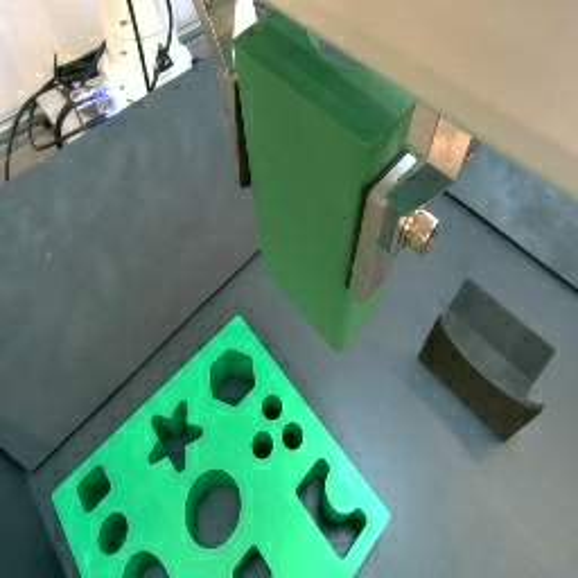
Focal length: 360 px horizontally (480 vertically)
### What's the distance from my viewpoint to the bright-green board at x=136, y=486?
around 33.7 centimetres

